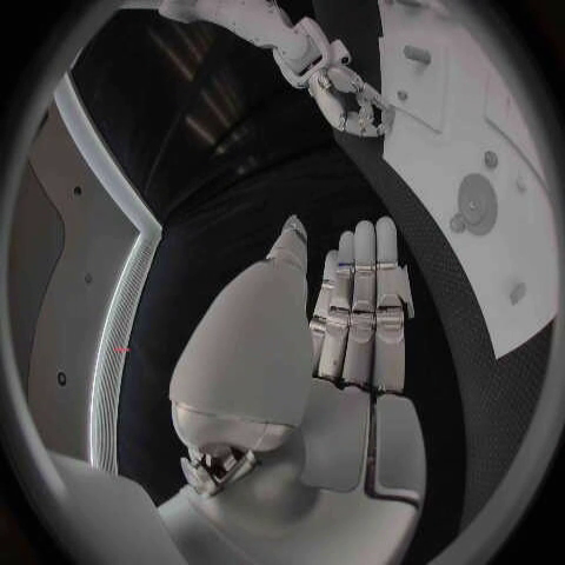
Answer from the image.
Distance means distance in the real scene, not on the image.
A straight line from the spot at (285, 104) to the spot at (241, 157) would be 53.2 centimeters long.
A straight line from the spot at (152, 273) to the spot at (371, 146) would be 173.8 centimeters long.
A straight line from the spot at (258, 236) to the spot at (180, 303) would be 65.6 centimeters long.
The spot at (285, 104) appears at a camera distance of 98.8 centimeters.
In camera coordinates, the spot at (180, 303) has a depth of 96.7 centimeters.
Checking the spot at (371, 146) against the spot at (241, 157), the farther from the camera turns out to be the spot at (241, 157).
As far as I can tell, the spot at (258, 236) is 102.3 centimeters from the camera.
